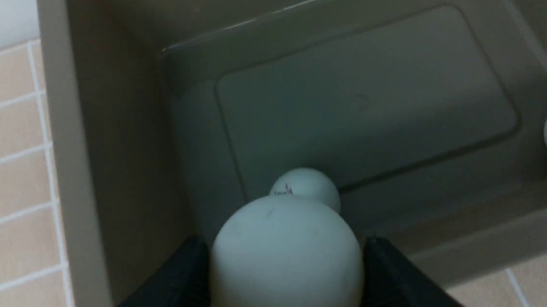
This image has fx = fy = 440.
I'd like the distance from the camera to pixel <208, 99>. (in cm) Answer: 29.3
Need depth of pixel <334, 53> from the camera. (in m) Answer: 0.299
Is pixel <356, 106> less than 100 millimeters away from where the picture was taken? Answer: No.
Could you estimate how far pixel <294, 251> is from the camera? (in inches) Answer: 3.9
